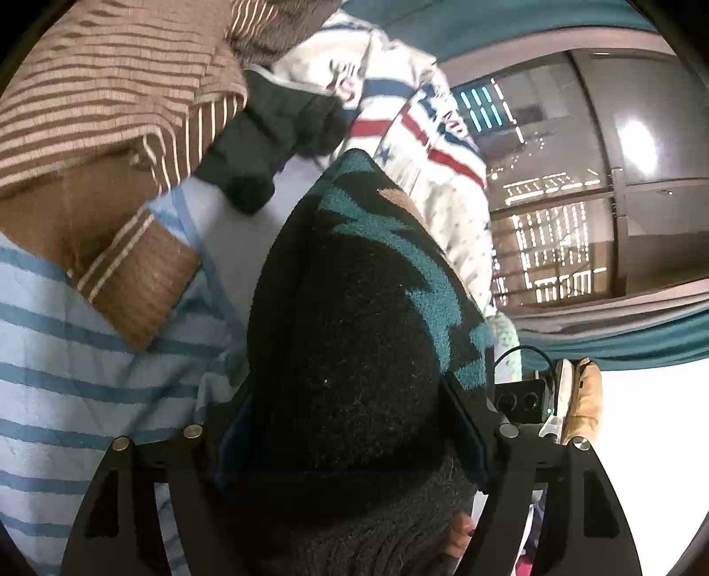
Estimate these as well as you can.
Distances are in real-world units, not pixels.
The point at (x=263, y=210) is how far from the point at (x=461, y=190)? Roughly is fine. Write numbers in words.
three hundred twenty millimetres

How much distance separates the camera from the point at (x=481, y=412)? Roughly is fine. Write numbers in words.
seventy-eight millimetres

From the camera, how far is the point at (x=461, y=190)? Roughly is fine. Write numbers in words.
four hundred eight millimetres

